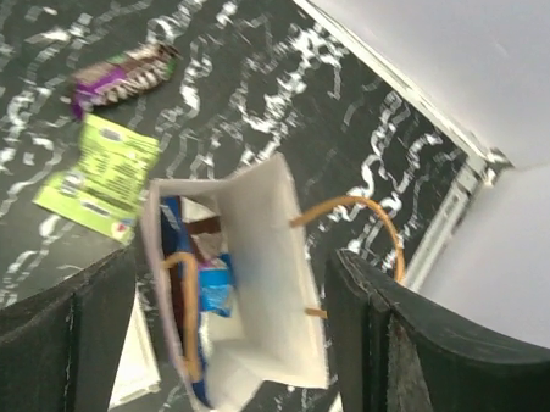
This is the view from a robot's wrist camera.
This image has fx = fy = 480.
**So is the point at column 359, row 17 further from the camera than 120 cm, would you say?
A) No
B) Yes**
A

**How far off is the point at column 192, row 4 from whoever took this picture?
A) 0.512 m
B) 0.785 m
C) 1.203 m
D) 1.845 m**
A

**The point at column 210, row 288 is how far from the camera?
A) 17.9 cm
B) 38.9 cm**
B

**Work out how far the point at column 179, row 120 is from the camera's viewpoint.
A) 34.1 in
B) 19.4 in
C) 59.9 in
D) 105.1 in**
B

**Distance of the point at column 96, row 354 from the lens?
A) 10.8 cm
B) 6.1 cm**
A

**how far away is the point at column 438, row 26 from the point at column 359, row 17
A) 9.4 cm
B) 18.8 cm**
A

